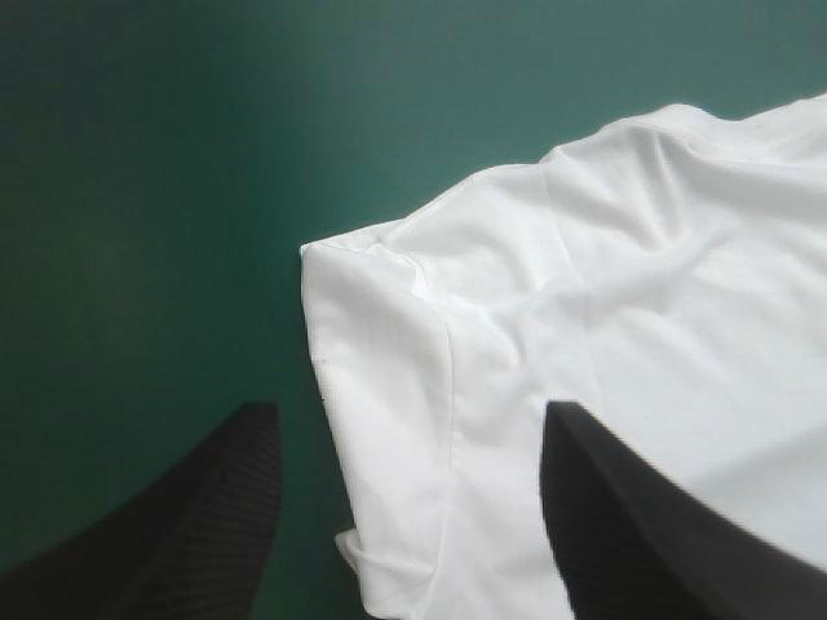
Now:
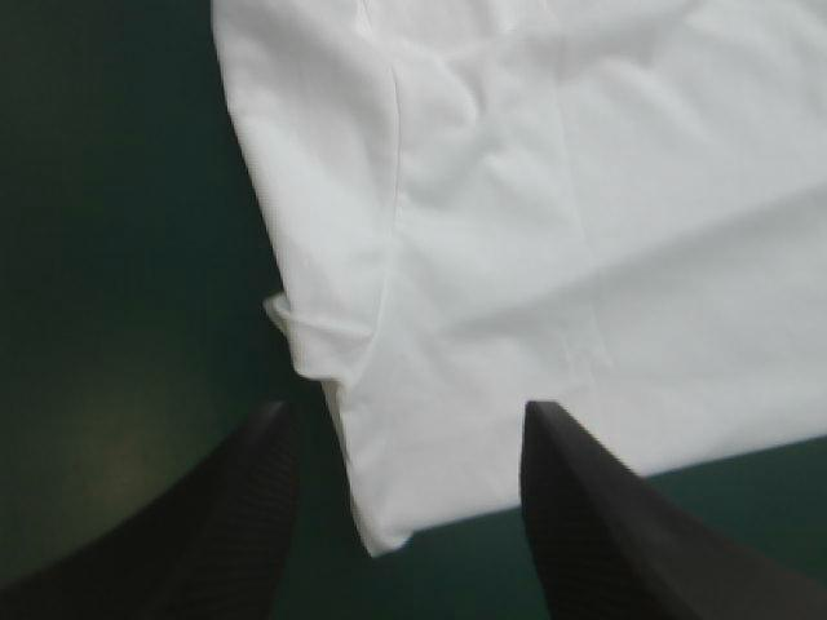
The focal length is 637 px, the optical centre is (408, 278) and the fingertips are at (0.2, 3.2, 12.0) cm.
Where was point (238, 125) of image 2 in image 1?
[318, 372]
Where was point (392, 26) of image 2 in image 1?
[444, 286]
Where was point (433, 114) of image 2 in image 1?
[480, 360]
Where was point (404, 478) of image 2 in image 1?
out of view
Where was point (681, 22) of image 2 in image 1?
[690, 276]
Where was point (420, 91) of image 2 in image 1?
[469, 340]
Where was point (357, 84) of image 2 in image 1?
[417, 338]
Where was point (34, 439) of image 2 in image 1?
out of view
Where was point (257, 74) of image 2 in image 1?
[336, 330]
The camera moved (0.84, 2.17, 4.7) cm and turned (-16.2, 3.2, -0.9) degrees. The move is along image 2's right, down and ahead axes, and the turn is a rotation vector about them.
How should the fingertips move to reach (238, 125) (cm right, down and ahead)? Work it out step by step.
In image 1: (318, 372)
Lens distortion: small
With the camera's turn undone = (318, 372) rotated by (16.2, -3.2, 0.9) degrees = (281, 189)
Parallax in y = 189 − 125 = 64 px
Pixels from centre = 189 − 278 = -89 px
Depth = (focal length × move down − pixels from centre × move ahead) ÷ parallax = (637 × 2.17 − (-89) × 4.7) ÷ 64 = (1382.29 − (-418.3)) ÷ 64 = 1800.59 ÷ 64 = 28.1 cm
Right of the camera = (x − centre x) × depth ÷ focal length = (238 − 408) × 28.1 ÷ 637 = -7.5 cm
Down from the camera = (y − centre y) × depth ÷ focal length = (125 − 278) × 28.1 ÷ 637 = -6.7 cm
Offset = (right, down, depth) − fingertips = (-7.5, -6.7, 28.1) − (0.2, 3.2, 12.0) = (-7.7, -9.9, 16.1) cm
Between the fingers? no
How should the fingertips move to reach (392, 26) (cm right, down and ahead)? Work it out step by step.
In image 1: (444, 286)
Lens distortion: small
With the camera's turn undone = (444, 286) rotated by (16.2, -3.2, 0.9) degrees = (410, 102)
Parallax in y = 102 − 26 = 76 px
Pixels from centre = 102 − 278 = -176 px
Depth = (focal length × move down − pixels from centre × move ahead) ÷ parallax = (637 × 2.17 − (-176) × 4.7) ÷ 76 = (1382.29 − (-827.2)) ÷ 76 = 2209.49 ÷ 76 = 29.1 cm
Right of the camera = (x − centre x) × depth ÷ focal length = (392 − 408) × 29.1 ÷ 637 = -0.7 cm
Down from the camera = (y − centre y) × depth ÷ focal length = (26 − 278) × 29.1 ÷ 637 = -11.5 cm
Offset = (right, down, depth) − fingertips = (-0.7, -11.5, 29.1) − (0.2, 3.2, 12.0) = (-0.9, -14.7, 17.1) cm
Between the fingers? no
